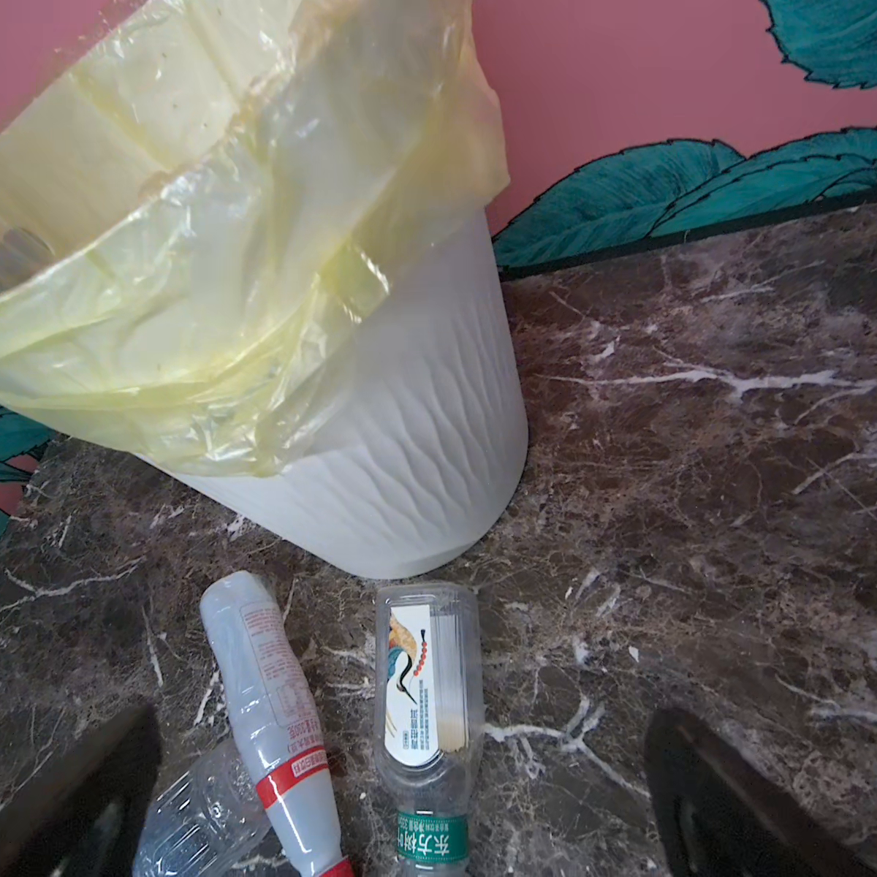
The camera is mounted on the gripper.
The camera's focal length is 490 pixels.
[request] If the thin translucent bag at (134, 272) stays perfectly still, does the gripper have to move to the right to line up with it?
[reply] no
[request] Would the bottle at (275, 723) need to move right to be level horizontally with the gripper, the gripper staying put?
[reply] yes
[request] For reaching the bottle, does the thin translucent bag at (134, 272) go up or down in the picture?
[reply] down
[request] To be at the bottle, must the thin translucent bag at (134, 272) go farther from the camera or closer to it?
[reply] farther
